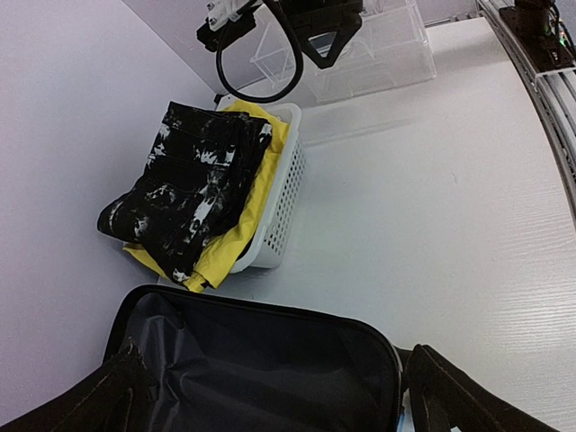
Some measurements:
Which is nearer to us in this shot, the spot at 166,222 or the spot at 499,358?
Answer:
the spot at 499,358
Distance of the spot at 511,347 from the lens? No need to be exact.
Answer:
23 centimetres
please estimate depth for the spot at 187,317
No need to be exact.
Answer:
44 centimetres
